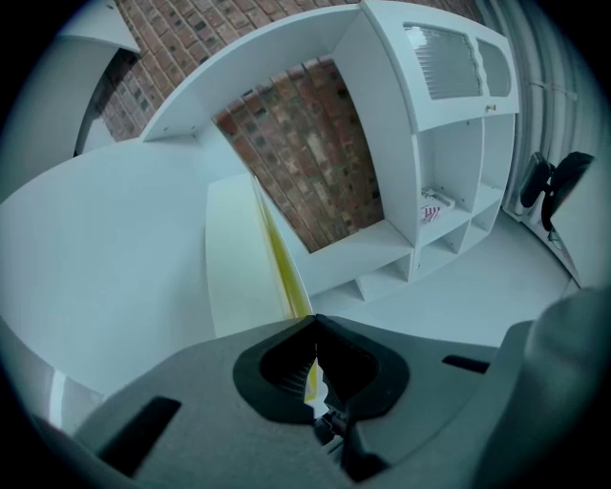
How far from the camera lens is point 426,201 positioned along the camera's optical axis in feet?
1.662

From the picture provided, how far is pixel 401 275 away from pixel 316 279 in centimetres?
46.3

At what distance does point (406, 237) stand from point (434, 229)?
0.412 feet

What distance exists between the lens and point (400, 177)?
1.202 feet

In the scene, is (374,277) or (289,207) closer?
(289,207)

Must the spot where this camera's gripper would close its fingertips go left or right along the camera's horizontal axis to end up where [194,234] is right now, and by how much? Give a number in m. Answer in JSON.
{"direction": "left", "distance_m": 0.249}

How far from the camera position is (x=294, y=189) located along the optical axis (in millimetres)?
586

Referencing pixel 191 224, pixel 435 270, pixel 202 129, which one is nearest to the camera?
pixel 191 224

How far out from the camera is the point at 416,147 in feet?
0.814

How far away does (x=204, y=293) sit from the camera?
9.11 inches

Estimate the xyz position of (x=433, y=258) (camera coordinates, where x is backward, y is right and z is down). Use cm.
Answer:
(-63.4, 67.6, 7.7)

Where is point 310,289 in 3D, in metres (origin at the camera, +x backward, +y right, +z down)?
(-0.584, 0.009, 0.190)

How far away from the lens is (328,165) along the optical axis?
53.7cm

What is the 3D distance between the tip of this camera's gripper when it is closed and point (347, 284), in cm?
74.4

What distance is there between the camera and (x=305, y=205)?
641mm

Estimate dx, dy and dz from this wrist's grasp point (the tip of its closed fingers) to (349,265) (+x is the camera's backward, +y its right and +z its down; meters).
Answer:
(-0.459, 0.160, 0.035)

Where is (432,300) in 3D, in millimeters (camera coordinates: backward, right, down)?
(-545, 602, 273)

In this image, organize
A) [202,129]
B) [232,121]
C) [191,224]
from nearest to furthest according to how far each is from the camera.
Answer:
[191,224] < [202,129] < [232,121]

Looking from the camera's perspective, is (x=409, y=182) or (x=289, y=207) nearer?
(x=409, y=182)

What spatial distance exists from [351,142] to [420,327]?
852 mm

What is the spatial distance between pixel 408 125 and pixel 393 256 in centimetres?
42.5

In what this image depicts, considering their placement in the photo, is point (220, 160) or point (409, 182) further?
point (220, 160)

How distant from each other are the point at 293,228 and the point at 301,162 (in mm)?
311

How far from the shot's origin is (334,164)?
53.7cm

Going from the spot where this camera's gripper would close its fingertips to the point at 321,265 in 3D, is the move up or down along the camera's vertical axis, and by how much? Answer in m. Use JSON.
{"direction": "down", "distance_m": 0.045}

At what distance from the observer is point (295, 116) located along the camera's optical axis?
40.9cm

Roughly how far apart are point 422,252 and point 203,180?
101.7 cm
